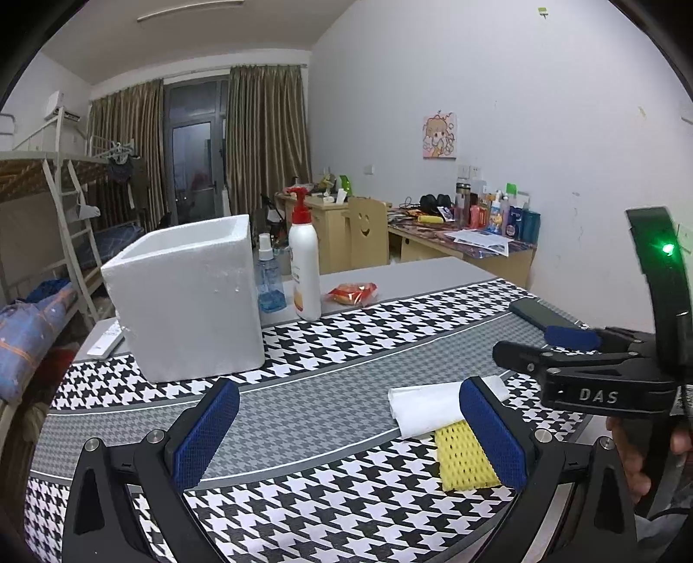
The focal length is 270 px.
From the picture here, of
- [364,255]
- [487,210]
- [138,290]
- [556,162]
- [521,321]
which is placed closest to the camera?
[138,290]

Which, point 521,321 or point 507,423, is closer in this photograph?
point 507,423

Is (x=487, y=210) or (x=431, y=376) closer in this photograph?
(x=431, y=376)

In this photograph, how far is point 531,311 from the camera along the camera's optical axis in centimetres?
40.8

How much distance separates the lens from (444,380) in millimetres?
292

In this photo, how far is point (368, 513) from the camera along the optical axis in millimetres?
156

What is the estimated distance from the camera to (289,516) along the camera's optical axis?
15.2 centimetres

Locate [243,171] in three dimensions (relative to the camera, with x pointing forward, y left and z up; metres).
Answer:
(3.142, 1.437, 1.788)

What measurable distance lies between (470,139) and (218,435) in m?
1.635

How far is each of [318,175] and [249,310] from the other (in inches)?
137.66

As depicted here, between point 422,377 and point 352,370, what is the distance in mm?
84

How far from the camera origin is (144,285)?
0.705 feet

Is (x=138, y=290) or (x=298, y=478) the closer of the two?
(x=298, y=478)

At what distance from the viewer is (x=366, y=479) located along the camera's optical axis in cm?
18.6

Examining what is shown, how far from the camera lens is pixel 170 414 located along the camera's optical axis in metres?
0.229

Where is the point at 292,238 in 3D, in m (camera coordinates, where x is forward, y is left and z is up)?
(0.368, 0.080, 0.090)

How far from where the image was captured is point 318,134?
3.045 metres

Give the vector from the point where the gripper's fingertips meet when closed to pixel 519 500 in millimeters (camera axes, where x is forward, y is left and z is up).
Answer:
(-89, -43, -15)

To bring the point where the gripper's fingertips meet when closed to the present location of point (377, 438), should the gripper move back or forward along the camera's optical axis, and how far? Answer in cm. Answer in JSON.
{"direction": "forward", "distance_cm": 9.4}

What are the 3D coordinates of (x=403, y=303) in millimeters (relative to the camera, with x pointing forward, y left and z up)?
(466, -97, -4)

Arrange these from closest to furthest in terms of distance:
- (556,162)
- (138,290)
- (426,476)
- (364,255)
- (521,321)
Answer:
(426,476) → (138,290) → (521,321) → (556,162) → (364,255)

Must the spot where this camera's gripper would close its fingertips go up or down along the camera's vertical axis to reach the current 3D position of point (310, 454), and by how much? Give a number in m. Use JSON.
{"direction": "down", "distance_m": 0.101}

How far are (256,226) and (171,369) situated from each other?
3.362 metres

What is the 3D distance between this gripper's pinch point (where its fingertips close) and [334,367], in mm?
193

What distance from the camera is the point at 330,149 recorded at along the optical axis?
9.297 ft

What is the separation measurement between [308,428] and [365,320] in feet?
0.698

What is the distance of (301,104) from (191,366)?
4084 millimetres
